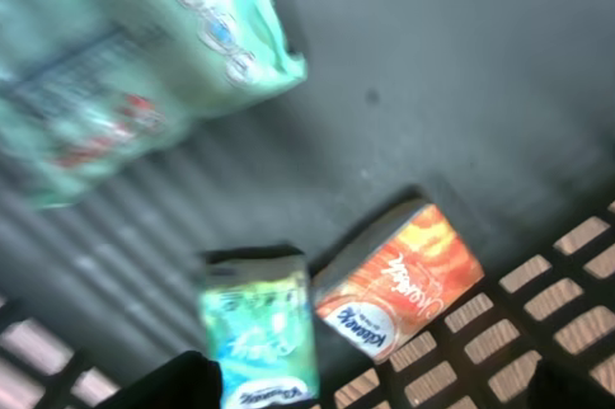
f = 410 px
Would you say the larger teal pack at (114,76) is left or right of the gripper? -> Left.
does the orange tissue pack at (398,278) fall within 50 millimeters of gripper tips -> No.
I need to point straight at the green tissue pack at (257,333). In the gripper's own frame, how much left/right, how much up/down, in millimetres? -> Left 52 millimeters and down 56 millimeters.
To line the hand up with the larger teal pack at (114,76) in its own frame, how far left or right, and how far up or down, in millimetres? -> Left 89 millimeters and up 57 millimeters.
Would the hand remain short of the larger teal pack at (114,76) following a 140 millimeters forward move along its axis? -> No.
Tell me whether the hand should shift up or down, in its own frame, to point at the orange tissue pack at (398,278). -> Down.
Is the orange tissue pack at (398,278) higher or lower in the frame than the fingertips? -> Higher.
